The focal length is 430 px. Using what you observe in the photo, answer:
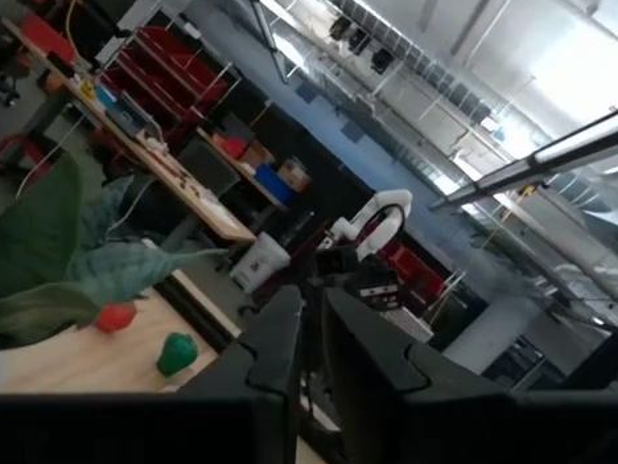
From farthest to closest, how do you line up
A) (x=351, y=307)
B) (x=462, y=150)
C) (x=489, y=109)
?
1. (x=462, y=150)
2. (x=489, y=109)
3. (x=351, y=307)

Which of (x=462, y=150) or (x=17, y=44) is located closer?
(x=17, y=44)

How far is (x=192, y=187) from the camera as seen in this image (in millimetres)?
2853

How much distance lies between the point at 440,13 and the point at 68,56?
3.177 metres

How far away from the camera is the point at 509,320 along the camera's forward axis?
5.214m

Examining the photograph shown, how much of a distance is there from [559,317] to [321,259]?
5.469m

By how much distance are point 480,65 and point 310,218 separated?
7.980 feet

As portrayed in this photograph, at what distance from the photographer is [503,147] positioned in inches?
164.59

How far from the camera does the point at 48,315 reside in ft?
0.650

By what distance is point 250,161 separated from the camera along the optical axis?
17.901 ft

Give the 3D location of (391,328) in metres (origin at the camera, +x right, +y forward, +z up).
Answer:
(0.015, 0.082, -0.018)

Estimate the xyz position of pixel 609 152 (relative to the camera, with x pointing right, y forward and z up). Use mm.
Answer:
(1424, 2150, 376)

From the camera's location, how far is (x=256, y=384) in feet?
0.196

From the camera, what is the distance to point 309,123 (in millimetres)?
5526

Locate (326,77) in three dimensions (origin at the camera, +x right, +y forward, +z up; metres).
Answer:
(0.209, 5.372, 1.918)

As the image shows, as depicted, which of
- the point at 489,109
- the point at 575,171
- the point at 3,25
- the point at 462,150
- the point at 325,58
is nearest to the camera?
the point at 3,25

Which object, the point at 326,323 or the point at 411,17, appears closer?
the point at 326,323

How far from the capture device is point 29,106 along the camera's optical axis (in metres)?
3.877

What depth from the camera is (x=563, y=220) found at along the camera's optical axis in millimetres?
4595

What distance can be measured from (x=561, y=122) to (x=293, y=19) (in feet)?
10.164

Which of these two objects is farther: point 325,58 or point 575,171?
point 325,58

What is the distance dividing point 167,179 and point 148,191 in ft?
1.457

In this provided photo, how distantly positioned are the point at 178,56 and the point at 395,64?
2753 mm
